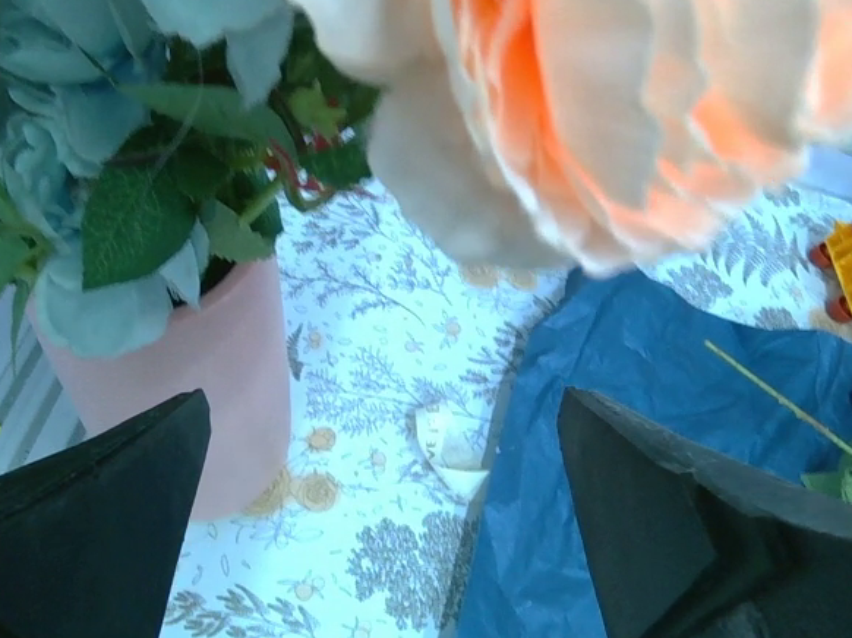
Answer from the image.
Query: Making a collage where they overlap and the real depth order is kept, which of the salmon-pink vase seen at x=217, y=354 or the large peach bloom seen at x=609, y=163 goes in front?
Result: the large peach bloom
Query: To touch the large peach bloom seen at x=609, y=163, would the camera have to travel farther than the salmon-pink vase seen at x=217, y=354 is from it?
Result: no
Query: Suppose this picture is shown in a mirrored, selfie-style preview. Does the salmon-pink vase seen at x=217, y=354 appear on the left or right side of the large peach bloom seen at x=609, y=163?
Result: right
Query: If objects were handed over in order from the top of the image to the bottom, which of the salmon-pink vase seen at x=217, y=354 or the large peach bloom seen at x=609, y=163 would be handed over last?
Result: the salmon-pink vase
Query: To nest the salmon-pink vase seen at x=217, y=354 onto the large peach bloom seen at x=609, y=163, which horizontal direction must the salmon-pink vase seen at x=217, y=354 move as the camera sees it: right or left?
Result: right
